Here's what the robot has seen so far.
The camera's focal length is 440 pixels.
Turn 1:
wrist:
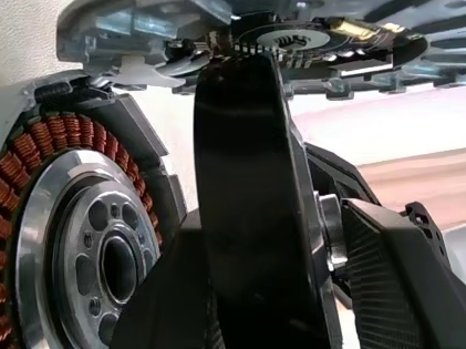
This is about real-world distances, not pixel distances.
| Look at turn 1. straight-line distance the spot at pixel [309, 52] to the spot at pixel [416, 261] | 4.6 cm |
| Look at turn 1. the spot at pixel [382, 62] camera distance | 9.2 cm |
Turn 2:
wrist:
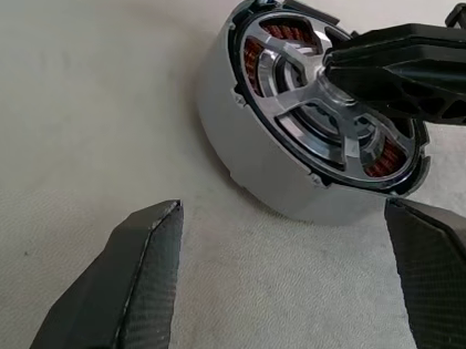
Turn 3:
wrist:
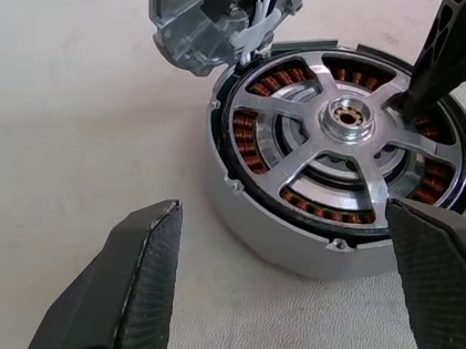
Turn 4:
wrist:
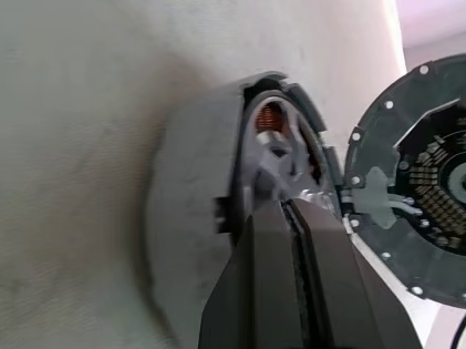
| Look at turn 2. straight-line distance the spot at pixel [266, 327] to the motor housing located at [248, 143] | 5.9 cm |
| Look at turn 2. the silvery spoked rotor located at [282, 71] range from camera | 15.4 cm |
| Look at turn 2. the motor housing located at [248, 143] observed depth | 14.1 cm |
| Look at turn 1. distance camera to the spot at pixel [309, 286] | 6.3 cm |
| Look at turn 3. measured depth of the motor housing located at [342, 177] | 14.3 cm |
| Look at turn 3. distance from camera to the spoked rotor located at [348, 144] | 14.7 cm |
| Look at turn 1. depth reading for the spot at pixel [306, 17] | 6.6 cm |
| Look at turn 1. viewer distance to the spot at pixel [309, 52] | 8.7 cm |
